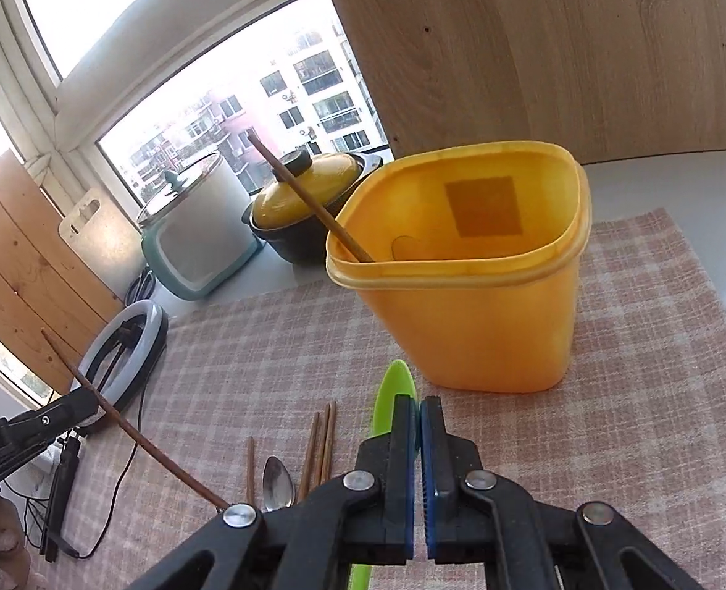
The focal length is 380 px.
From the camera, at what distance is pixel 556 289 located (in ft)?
0.529

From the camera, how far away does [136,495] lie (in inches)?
13.24

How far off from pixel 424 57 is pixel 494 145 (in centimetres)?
22.7

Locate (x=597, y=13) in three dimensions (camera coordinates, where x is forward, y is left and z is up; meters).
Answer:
(0.271, -0.244, 0.317)

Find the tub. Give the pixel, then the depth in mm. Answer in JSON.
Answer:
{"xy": [468, 308], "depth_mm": 178}

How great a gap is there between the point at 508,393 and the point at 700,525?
0.563 ft

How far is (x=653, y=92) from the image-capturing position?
0.999 feet

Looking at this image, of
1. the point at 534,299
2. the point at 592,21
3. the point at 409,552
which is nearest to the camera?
the point at 409,552

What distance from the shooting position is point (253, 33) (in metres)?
0.467

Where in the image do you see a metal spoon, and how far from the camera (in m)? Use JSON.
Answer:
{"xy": [277, 484], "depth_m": 0.275}

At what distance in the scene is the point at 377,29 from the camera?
35.4 cm

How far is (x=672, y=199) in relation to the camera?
29.8 centimetres

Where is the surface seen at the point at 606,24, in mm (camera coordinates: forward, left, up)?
(275, -256, 308)

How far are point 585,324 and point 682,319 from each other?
8.5cm

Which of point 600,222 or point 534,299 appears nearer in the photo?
point 534,299

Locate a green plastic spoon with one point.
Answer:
[386, 393]

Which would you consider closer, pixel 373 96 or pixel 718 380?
pixel 718 380

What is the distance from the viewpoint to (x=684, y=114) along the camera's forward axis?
30.3 cm

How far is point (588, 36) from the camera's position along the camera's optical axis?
293 mm

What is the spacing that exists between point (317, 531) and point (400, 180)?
0.770 ft
